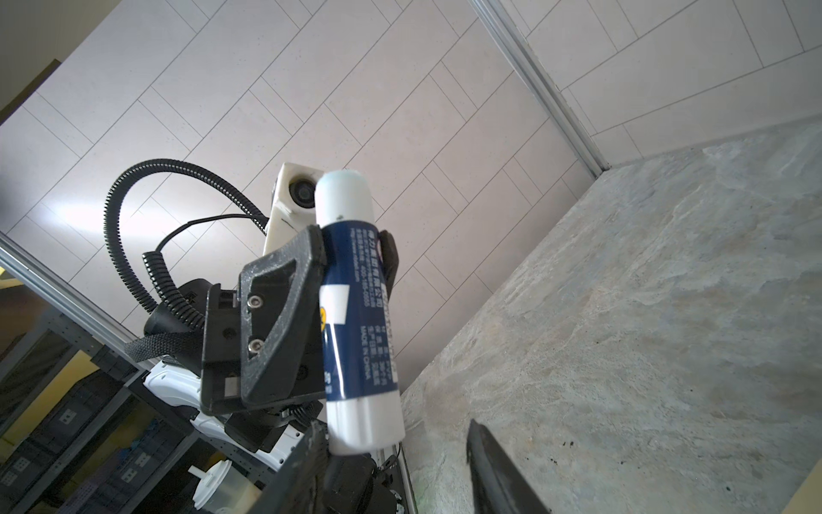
Q1. Judging by the image, how wide do you think the blue glue stick is (millimetres)? Tell me briefly.
A1. Roughly 24 mm.

Q2. depth of the blue glue stick
Measure in millimetres. Answer in a sentence.
A2. The blue glue stick sits about 98 mm away.

